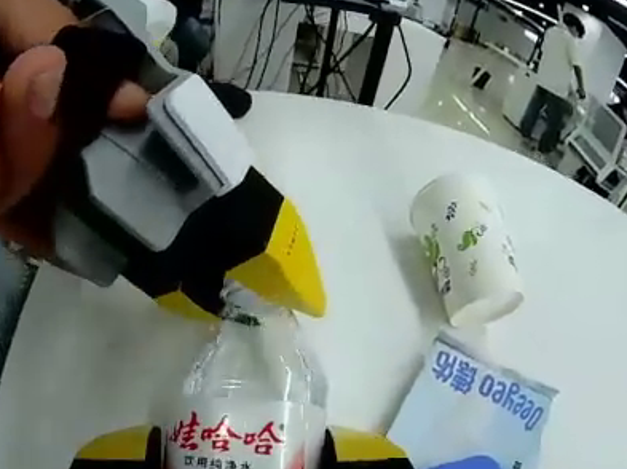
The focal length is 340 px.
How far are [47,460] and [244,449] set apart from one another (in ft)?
0.363

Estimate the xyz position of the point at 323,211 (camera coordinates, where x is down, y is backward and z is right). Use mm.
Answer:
(-17, -247, 7)

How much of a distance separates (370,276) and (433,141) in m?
0.258

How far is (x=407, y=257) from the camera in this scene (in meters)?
0.236

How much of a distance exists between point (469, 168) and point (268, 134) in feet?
0.783

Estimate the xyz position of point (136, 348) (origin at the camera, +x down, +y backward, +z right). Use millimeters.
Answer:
(56, -144, -87)

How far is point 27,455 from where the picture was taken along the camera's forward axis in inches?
3.42

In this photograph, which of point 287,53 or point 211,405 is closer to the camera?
point 211,405

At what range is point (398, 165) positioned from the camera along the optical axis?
32.4cm

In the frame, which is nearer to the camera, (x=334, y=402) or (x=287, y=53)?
(x=334, y=402)

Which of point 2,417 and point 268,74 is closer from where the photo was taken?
point 2,417

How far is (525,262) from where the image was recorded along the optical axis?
0.916 feet

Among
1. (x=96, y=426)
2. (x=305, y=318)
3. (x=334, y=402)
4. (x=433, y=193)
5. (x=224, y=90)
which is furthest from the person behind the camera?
(x=224, y=90)

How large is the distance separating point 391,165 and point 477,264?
0.165 metres

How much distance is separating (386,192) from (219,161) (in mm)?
221

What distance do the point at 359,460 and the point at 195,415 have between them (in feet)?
0.159

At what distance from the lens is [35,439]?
0.094 metres

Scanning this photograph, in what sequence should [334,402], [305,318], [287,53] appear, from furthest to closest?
[287,53] → [305,318] → [334,402]

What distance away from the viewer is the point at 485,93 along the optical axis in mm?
4028

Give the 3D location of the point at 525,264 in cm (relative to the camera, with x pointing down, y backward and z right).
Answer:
(1.8, -27.7, 20.6)

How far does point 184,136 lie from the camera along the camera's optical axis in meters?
0.077

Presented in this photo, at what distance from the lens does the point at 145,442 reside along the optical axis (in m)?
0.075

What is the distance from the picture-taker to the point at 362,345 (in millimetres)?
178
